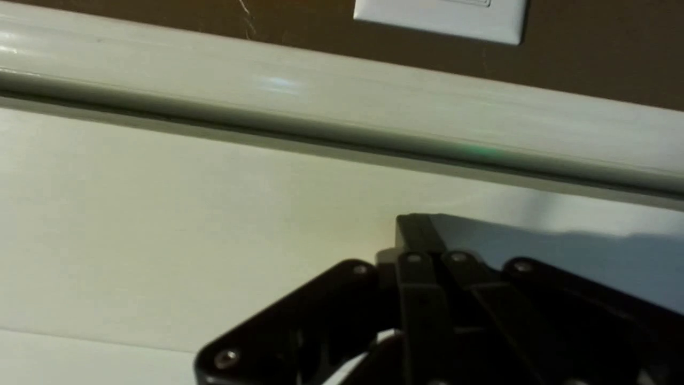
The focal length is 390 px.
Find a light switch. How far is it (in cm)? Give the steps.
Pixel: (478, 19)
Edge pixels: (375, 22), (523, 22)
Span in the image = 523 - 375 = 148 px
Actual span ≈ 11.0 cm
Depth = focal length × actual span / span in the image = 390 × 11.0 / 148 = 29.0 cm
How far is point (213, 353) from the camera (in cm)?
8.7
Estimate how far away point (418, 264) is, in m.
0.124
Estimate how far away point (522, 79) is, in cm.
29.4
